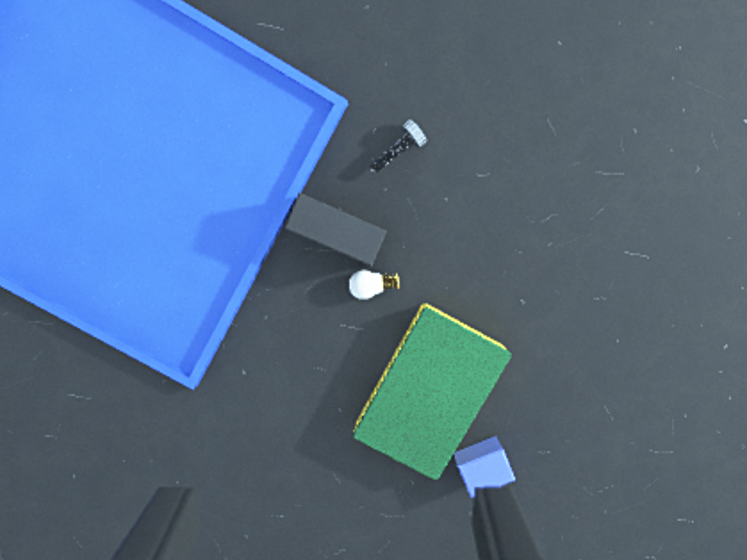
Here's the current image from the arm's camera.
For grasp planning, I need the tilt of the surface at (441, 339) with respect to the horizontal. About 0 degrees
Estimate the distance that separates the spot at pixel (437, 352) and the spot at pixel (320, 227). About 4.6 inches
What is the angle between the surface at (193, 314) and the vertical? About 90 degrees
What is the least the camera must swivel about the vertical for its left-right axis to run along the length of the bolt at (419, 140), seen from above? About 40 degrees
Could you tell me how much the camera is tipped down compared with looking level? About 85 degrees
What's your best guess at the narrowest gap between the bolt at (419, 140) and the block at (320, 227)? About 1.3 inches
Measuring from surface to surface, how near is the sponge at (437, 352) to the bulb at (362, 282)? About 0.8 inches
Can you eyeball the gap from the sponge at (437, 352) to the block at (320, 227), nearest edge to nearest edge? About 1.8 inches
